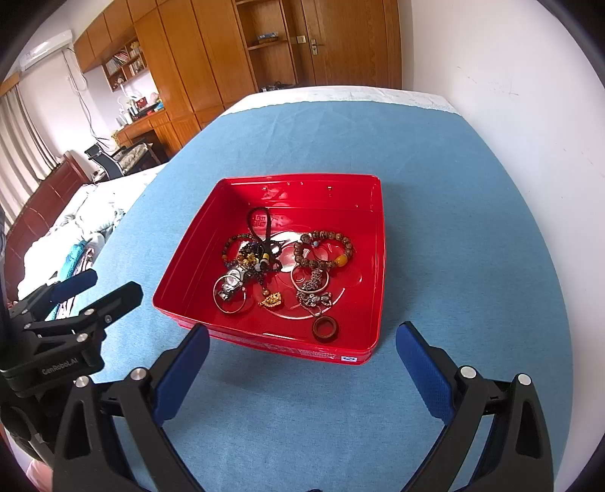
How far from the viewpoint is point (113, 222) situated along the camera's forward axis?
1032 mm

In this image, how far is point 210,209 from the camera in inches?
12.55

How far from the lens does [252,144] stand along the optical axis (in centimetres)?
54.0

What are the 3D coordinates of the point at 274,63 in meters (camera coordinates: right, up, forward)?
(-0.273, 1.827, 1.606)

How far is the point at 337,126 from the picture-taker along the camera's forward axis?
54.3cm

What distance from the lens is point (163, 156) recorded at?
2.217 m

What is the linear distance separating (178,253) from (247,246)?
0.318 feet

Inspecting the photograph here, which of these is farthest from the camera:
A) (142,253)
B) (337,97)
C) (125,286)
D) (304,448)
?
(337,97)

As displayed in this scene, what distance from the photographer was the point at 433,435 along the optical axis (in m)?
0.155

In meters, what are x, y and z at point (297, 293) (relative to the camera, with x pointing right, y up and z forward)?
(-0.007, -0.042, 0.270)

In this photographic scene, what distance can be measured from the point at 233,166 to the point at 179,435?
0.511 meters

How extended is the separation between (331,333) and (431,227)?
217 millimetres

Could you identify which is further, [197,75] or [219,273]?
[197,75]

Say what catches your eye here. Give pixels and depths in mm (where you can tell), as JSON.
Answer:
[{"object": "silver watch", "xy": [231, 284], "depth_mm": 277}, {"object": "silver charm bracelet", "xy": [313, 293]}, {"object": "brown bead bracelet", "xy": [325, 250]}, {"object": "brown ring", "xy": [325, 328]}, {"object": "red tray", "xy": [185, 273], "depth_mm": 278}, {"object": "gold pendant", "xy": [271, 300], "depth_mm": 267}]

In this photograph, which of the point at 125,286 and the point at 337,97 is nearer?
the point at 125,286

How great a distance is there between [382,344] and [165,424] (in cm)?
27.8

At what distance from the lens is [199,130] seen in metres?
2.034

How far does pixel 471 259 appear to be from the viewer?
10.45 inches
